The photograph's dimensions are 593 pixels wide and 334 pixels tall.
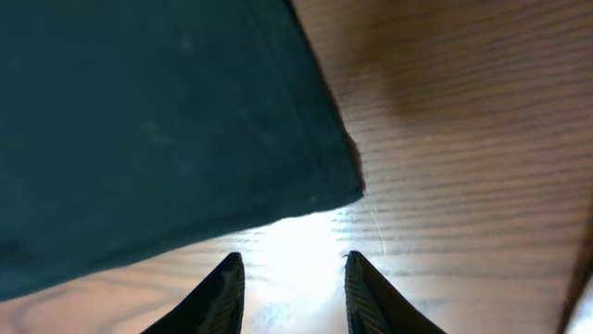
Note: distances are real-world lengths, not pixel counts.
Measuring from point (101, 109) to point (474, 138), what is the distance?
0.625ft

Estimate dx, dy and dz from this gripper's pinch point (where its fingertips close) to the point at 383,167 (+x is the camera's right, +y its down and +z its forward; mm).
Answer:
(43, -34, 51)

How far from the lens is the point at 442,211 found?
0.482ft

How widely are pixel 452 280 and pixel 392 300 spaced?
11.7 centimetres

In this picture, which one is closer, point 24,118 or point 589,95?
point 589,95

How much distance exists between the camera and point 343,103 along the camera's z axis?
0.139 m

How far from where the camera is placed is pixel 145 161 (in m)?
0.171

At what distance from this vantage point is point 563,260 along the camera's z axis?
142 mm

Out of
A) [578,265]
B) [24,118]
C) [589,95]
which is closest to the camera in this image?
[589,95]

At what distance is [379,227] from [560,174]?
81mm

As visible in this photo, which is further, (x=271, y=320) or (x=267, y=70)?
(x=271, y=320)

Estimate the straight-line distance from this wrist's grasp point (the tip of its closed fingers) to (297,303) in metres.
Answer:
0.106

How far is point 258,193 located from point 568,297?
16.4 centimetres

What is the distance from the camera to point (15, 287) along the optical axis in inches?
9.57

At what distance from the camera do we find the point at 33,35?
16.0 cm

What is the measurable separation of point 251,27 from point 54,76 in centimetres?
11.8

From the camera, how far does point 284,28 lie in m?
0.133

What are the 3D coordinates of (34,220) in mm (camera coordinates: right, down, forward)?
(-182, 38, 209)

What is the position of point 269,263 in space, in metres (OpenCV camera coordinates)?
(-0.015, 0.059, 0.181)

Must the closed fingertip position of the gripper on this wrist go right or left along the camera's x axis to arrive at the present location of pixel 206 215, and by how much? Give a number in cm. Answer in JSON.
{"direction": "left", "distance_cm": 5.1}

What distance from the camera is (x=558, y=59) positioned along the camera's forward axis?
0.116 meters

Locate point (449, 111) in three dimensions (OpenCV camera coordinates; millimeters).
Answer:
(68, -23, 131)

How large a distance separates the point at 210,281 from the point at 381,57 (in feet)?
0.361

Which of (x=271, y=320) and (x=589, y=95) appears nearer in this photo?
(x=589, y=95)

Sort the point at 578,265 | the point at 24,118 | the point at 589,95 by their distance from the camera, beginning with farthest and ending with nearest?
the point at 24,118 > the point at 578,265 > the point at 589,95

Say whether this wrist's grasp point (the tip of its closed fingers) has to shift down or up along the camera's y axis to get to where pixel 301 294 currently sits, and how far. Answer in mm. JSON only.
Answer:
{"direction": "down", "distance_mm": 44}

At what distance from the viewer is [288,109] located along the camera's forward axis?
14.5cm
